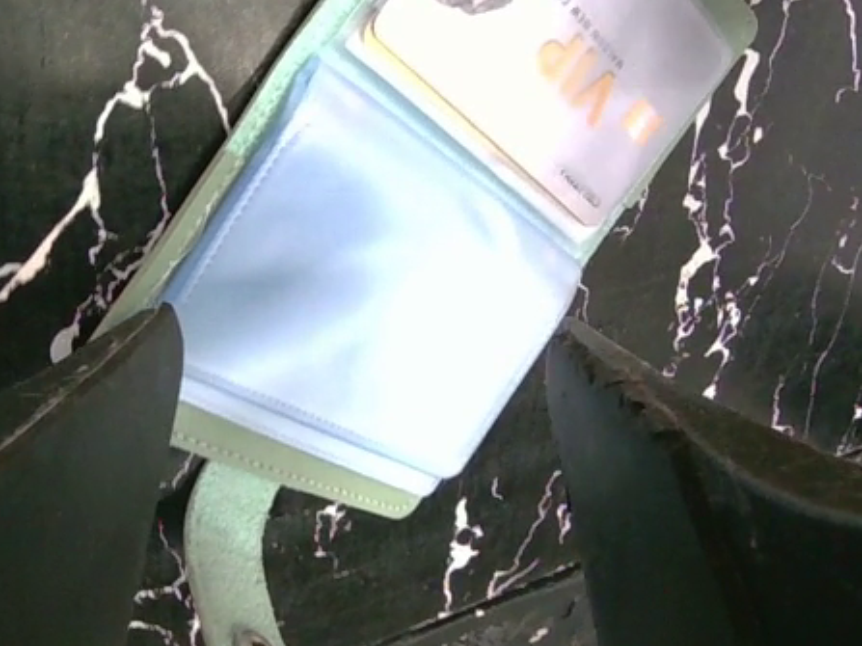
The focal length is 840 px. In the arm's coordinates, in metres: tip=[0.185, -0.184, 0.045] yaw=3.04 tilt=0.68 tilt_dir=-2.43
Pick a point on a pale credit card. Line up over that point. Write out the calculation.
Pale credit card: at (552, 29)
Spot straight below the gripper: (300, 277)
Error right in the image: about 0.064 m
Error up in the image: about 0.044 m
Image right, in the arm's axes = (cos(yaw), sin(yaw)) = (cos(3.04), sin(3.04)) = (-0.995, 0.101)
Image up, in the arm's axes = (-sin(yaw), cos(yaw)) = (-0.101, -0.995)
Move = error right * image right + error up * image up = 0.064 * (-0.995, 0.101) + 0.044 * (-0.101, -0.995) = (-0.068, -0.037) m
New position = tip + move = (0.185, -0.184) + (-0.068, -0.037) = (0.117, -0.221) m
Length of the move = sqrt((-0.068)^2 + (-0.037)^2) = 0.077 m
Lined up before moving (within 0.02 m)? 0.077 >= 0.02, so no
